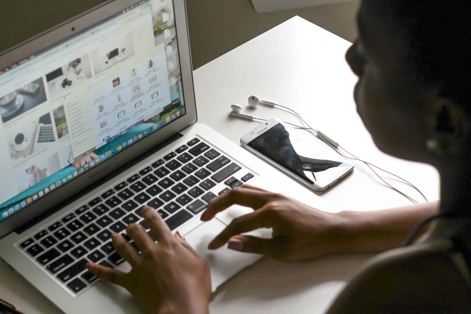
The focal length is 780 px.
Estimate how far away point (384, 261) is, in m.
0.666
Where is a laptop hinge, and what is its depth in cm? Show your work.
Location: (96, 184)
Edge pixels: (16, 232), (181, 134)
Apparent size = √((181 − 16)² + (232 − 134)²) = 192 px
Actual size ≈ 22.6 cm
Distance from the camera = focal length × actual size ÷ apparent size = 780 × 22.6 ÷ 192 = 91.8 cm
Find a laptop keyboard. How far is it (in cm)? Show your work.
Location: (125, 205)
Edge pixels: (38, 263), (228, 158)
Apparent size = √((228 − 38)² + (263 − 158)²) = 217 px
Actual size ≈ 24.9 cm
Distance from the camera = focal length × actual size ÷ apparent size = 780 × 24.9 ÷ 217 = 89.5 cm
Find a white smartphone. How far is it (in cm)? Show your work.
Location: (296, 155)
Edge pixels: (248, 132), (343, 176)
Apparent size = √((343 − 248)² + (176 − 132)²) = 105 px
Actual size ≈ 13.0 cm
Distance from the camera = focal length × actual size ÷ apparent size = 780 × 13.0 ÷ 105 = 96.6 cm
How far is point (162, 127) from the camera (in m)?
0.962
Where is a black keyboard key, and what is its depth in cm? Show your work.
Location: (73, 270)
Edge pixels: (60, 279), (86, 261)
Apparent size = √((86 − 60)² + (279 − 261)²) = 32 px
Actual size ≈ 3.4 cm
Distance from the camera = focal length × actual size ÷ apparent size = 780 × 3.4 ÷ 32 = 82.9 cm
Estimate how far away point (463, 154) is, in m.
0.627
